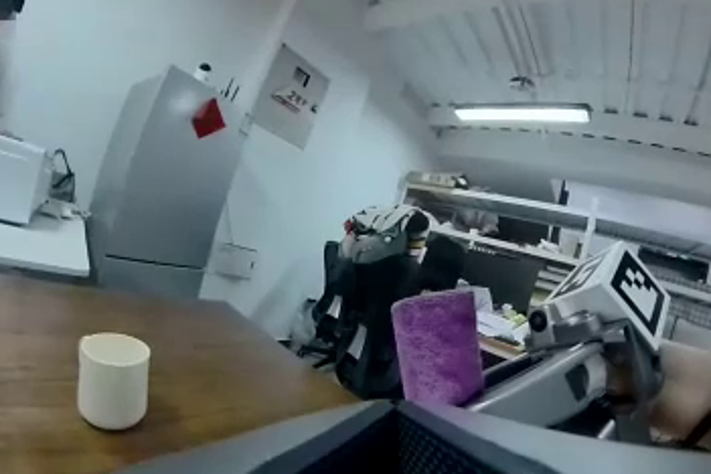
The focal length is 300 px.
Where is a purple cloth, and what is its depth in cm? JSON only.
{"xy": [436, 337], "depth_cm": 16.6}
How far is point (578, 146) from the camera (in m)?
3.107
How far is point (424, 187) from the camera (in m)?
3.310
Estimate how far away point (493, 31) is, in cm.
212.5
